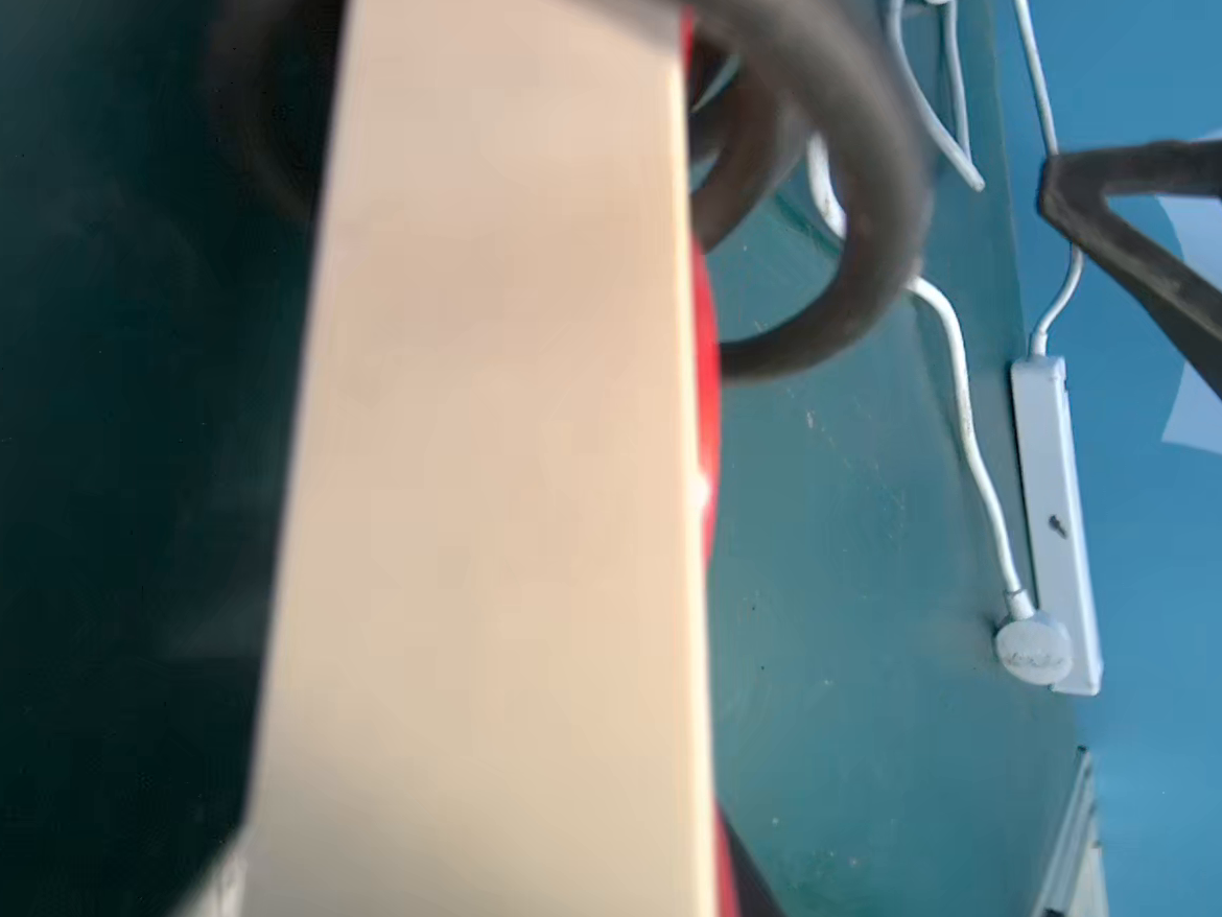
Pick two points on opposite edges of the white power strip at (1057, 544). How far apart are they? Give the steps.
Physical size ≈ 22.5 cm
Edges: (1034, 357), (1077, 694)
Size in pixels = √((1077 − 1034)² + (694 − 357)²) = 340 px
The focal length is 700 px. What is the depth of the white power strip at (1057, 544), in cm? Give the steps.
Depth = focal length × physical size ÷ size in pixels = 700 × 22.5 ÷ 340 = 46.3 cm
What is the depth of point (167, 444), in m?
0.091
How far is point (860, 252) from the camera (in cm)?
7.0
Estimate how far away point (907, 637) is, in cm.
29.0
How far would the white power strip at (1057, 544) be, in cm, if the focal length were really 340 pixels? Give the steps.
Depth = focal length × physical size ÷ size in pixels = 340 × 22.5 ÷ 340 = 22.5 cm
